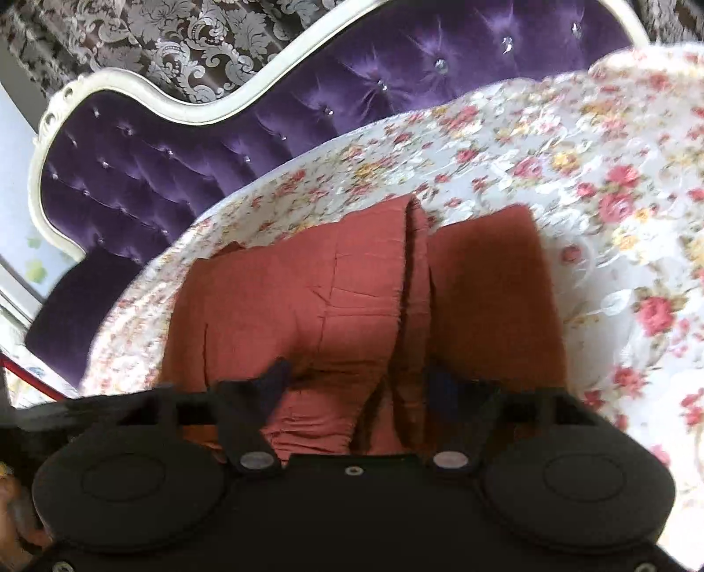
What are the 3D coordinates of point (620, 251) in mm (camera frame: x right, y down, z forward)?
(138, -20, 129)

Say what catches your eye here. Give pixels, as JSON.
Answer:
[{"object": "raised fold ridge", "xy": [413, 273]}]

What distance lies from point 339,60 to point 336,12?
0.084 m

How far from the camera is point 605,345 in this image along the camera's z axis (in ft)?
0.365

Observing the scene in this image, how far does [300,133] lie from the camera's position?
18.78 inches

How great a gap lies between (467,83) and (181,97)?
547mm

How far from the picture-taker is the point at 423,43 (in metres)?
0.322

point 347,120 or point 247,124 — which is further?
point 247,124

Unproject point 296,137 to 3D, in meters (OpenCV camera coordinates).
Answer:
(-0.096, -0.246, 0.484)

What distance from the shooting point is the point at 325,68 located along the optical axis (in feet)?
1.271

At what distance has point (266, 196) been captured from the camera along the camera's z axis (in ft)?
1.490

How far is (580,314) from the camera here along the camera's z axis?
127mm

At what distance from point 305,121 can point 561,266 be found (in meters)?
0.440

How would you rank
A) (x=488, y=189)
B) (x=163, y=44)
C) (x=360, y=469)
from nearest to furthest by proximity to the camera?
(x=360, y=469) → (x=488, y=189) → (x=163, y=44)

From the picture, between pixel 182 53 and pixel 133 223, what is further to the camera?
pixel 133 223

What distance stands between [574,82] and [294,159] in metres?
0.418

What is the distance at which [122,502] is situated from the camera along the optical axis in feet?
0.119

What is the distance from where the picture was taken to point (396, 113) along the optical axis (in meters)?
0.401
